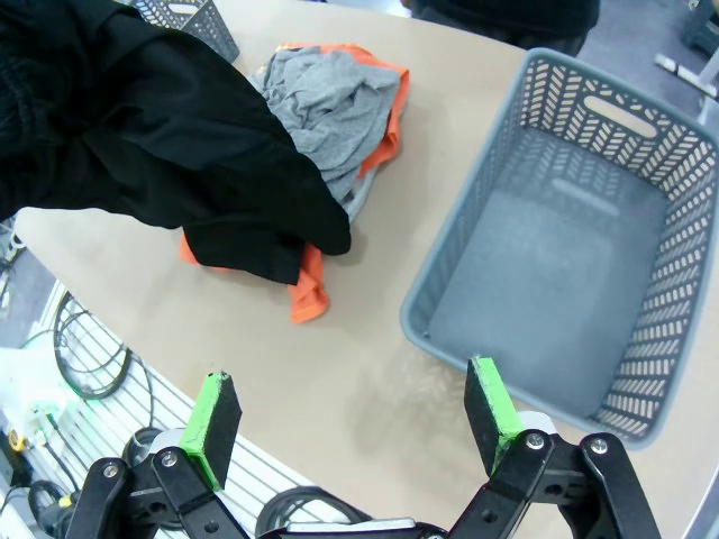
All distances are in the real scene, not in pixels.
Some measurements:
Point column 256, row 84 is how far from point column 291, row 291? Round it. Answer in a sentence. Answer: The segment joining point column 291, row 291 and point column 256, row 84 has a length of 24 cm.
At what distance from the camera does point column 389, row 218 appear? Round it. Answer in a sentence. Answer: The camera sees point column 389, row 218 at a depth of 45 cm.
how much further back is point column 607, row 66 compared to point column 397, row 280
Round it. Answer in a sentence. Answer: Relative to point column 397, row 280, point column 607, row 66 is further back by 93 cm.
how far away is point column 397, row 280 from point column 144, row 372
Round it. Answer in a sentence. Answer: Measured point to point, point column 144, row 372 and point column 397, row 280 are 48 cm apart.
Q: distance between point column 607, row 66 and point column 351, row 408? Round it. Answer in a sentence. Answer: Between point column 607, row 66 and point column 351, row 408, the distance is 177 cm.
